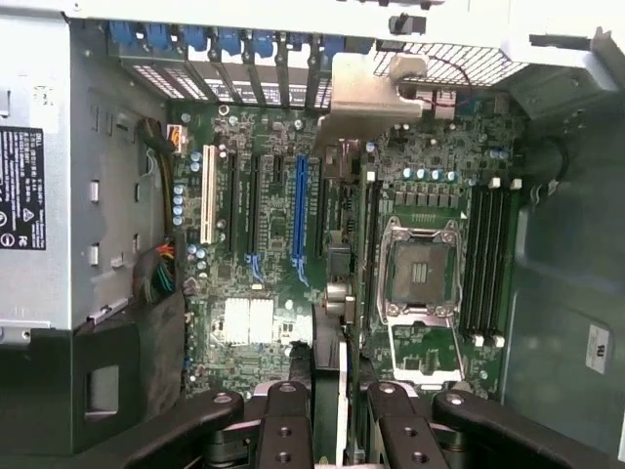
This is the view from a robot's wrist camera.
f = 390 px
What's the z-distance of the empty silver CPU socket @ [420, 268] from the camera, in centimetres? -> ~36.2 cm
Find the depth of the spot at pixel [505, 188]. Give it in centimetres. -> ~35.0 cm
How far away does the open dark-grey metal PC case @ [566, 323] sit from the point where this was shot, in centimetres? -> ~28.9 cm
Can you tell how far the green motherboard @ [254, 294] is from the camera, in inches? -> ~14.0 in
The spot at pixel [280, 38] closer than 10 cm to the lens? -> No
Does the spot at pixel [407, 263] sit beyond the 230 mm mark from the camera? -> Yes
